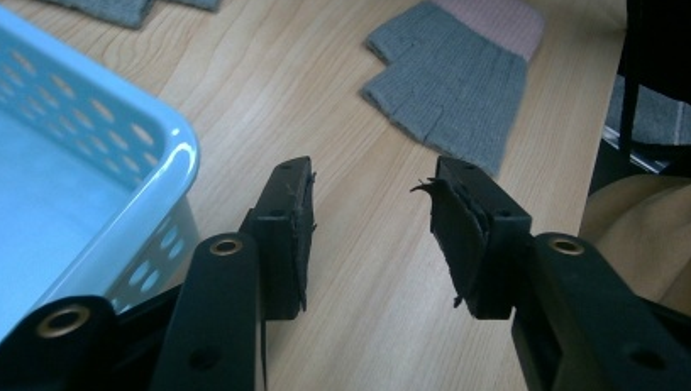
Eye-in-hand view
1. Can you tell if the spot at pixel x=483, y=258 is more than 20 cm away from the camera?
No
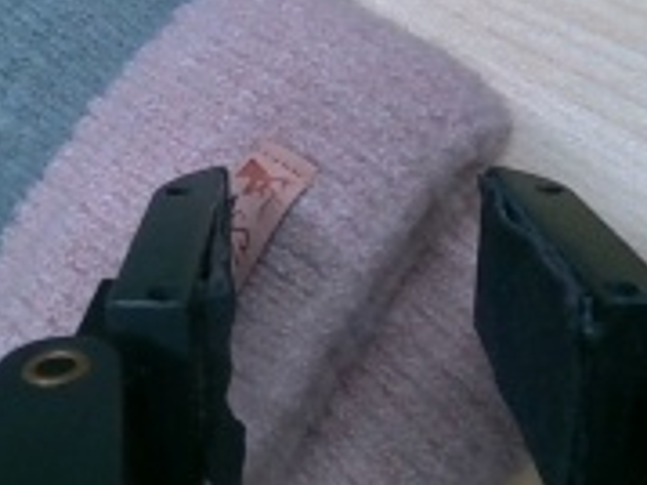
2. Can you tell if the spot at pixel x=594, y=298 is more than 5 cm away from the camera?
Yes
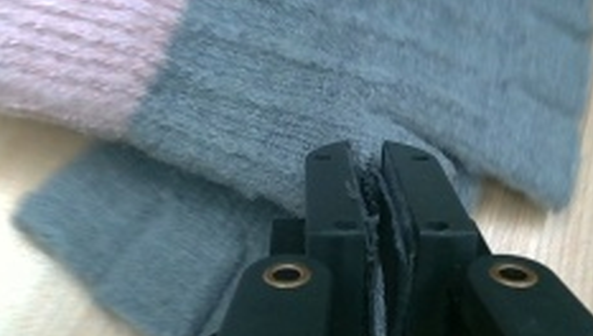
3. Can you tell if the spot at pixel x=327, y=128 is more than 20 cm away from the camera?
No
